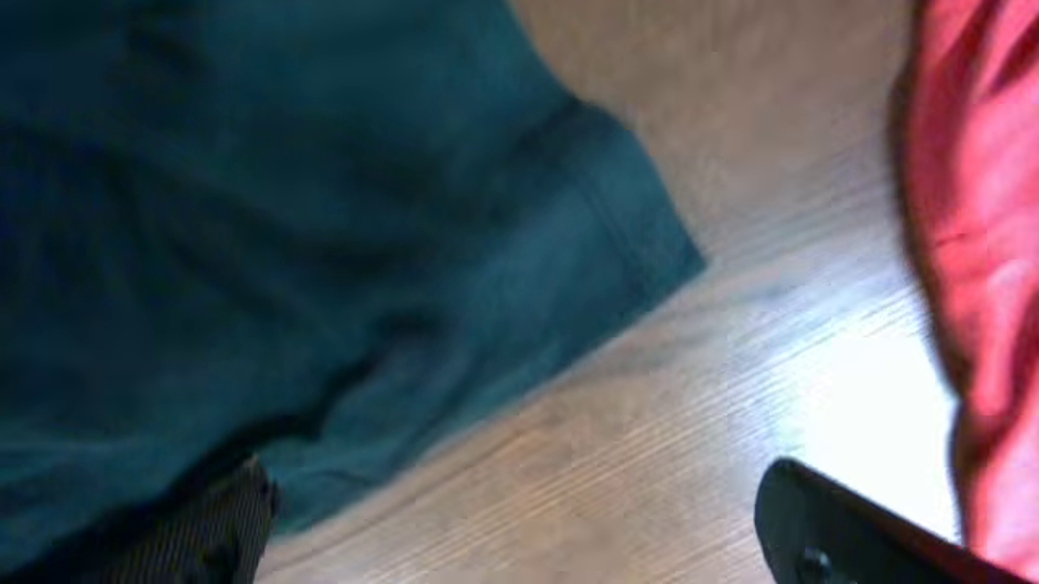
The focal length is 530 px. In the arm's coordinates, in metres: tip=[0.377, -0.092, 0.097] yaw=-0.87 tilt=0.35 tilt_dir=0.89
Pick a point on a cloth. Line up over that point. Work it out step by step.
Cloth: pixel (971, 156)
Where the gripper would land: (534, 361)
Gap right in the image ≈ 0.137 m
Gap up in the image ≈ 0.071 m
Image right, in the arm's axes = (cos(yaw), sin(yaw)) = (cos(-0.87), sin(-0.87)) = (0.645, -0.764)
Image up, in the arm's axes = (-sin(yaw), cos(yaw)) = (0.764, 0.645)
Move = gap right * image right + gap up * image up = 0.137 * (0.645, -0.764) + 0.071 * (0.764, 0.645) = (0.143, -0.059) m
Target = tip + move = (0.377, -0.092) + (0.143, -0.059) = (0.520, -0.151) m
Distance to move = sqrt(0.143^2 + (-0.059)^2) = 0.155 m
Lined up before moving (within 0.02 m)? 0.155 >= 0.02, so no
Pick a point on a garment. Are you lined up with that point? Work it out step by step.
Garment: pixel (336, 227)
Where the gripper would land: (534, 361)
Gap right in the image ≈ -0.074 m
Gap up in the image ≈ 0.049 m
Image right, in the arm's axes = (cos(yaw), sin(yaw)) = (cos(-0.87), sin(-0.87)) = (0.645, -0.764)
Image up, in the arm's axes = (-sin(yaw), cos(yaw)) = (0.764, 0.645)
Move = gap right * image right + gap up * image up = -0.074 * (0.645, -0.764) + 0.049 * (0.764, 0.645) = (-0.010, 0.088) m
Target = tip + move = (0.377, -0.092) + (-0.010, 0.088) = (0.367, -0.004) m
Distance to move = sqrt((-0.010)^2 + 0.088^2) = 0.089 m
Lined up (within 0.02 m)? 0.089 >= 0.02, so no
